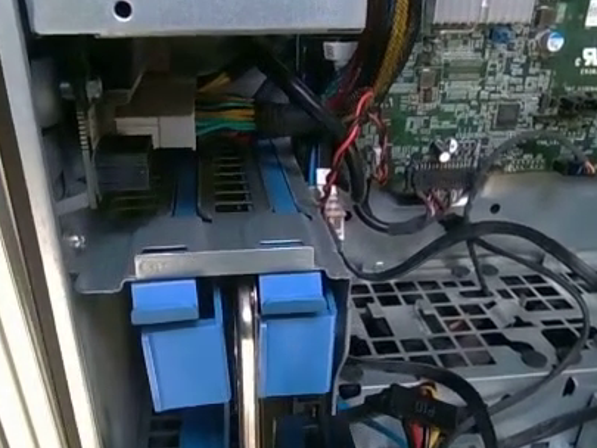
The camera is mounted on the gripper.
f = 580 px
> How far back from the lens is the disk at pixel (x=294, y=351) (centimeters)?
It's 15.7cm away.
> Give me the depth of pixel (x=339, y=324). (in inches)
Roughly 6.3in from the viewpoint.
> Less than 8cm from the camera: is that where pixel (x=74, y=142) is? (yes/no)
no
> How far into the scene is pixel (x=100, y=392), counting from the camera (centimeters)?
Approximately 15.1cm.
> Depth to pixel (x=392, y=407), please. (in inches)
Roughly 6.7in.
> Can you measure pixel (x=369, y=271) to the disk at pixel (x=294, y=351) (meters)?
Roughly 0.171m.
